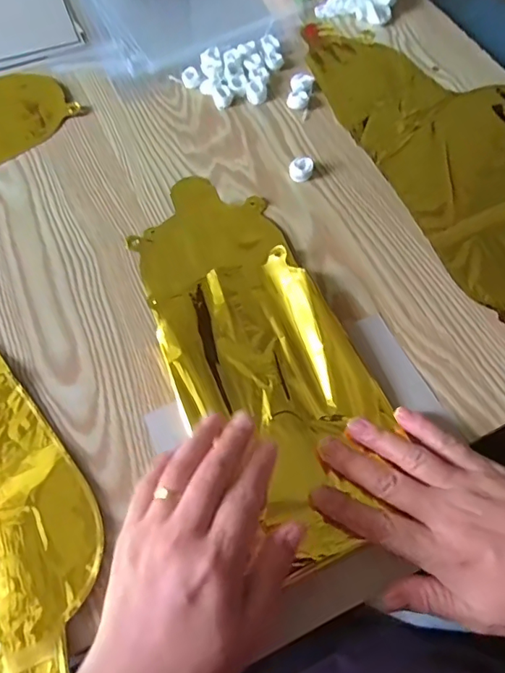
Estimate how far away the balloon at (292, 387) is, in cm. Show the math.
Edges: (154, 226), (354, 549)
True size ≈ 28.4 cm
Apparent size = √((354 - 154)² + (549 - 226)²) = 380 px
Focal length ≈ 470 px
Distance from the camera = focal length · true size / apparent size = 470 · 28.4 / 380 = 35.1 cm
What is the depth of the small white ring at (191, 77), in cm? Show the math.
Edges: (191, 66), (191, 89)
True size ≈ 2.3 cm
Apparent size = 89 - 66 = 23 px
Distance from the camera = focal length · true size / apparent size = 470 · 2.3 / 23 = 47.0 cm
